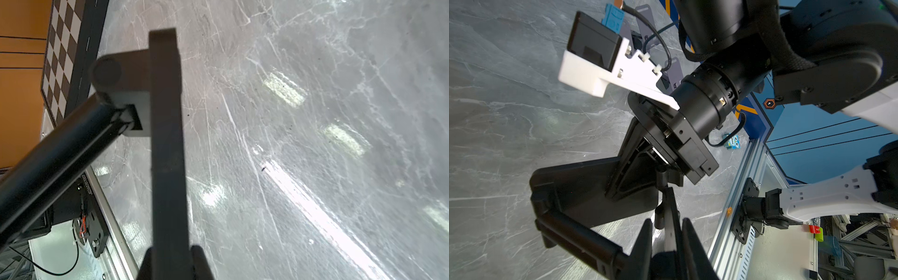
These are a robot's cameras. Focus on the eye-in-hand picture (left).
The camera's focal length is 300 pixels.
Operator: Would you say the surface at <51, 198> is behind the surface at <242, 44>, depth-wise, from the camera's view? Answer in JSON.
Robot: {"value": false}
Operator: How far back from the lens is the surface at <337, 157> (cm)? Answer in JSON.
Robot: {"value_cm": 21.7}
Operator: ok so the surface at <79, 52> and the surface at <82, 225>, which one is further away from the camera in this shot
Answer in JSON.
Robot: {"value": "surface at <82, 225>"}
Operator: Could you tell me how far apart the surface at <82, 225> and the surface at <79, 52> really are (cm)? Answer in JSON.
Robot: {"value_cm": 30.3}
